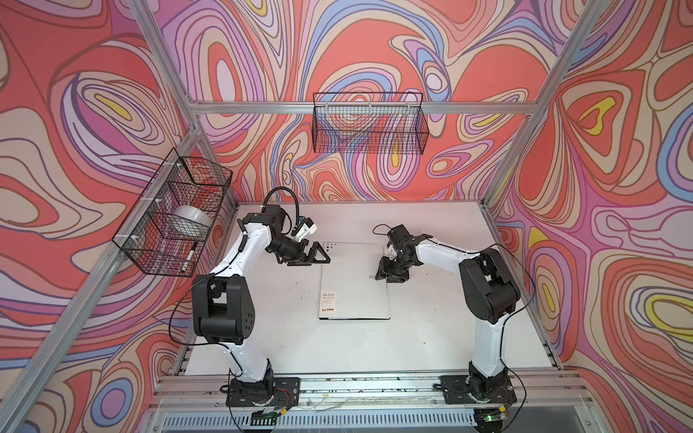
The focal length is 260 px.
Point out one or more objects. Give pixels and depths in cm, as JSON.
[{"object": "white tape roll", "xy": [199, 217], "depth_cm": 75.0}]
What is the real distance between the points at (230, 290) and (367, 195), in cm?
89.4
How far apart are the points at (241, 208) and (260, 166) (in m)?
0.230
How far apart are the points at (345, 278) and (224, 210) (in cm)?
66.2
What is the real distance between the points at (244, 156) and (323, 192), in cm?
36.9
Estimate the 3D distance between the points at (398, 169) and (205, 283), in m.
0.902
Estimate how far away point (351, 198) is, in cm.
127.1
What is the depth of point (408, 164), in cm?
113.5
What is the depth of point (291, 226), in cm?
78.9
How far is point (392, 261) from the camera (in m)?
0.878
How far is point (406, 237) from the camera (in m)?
0.824
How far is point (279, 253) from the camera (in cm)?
74.8
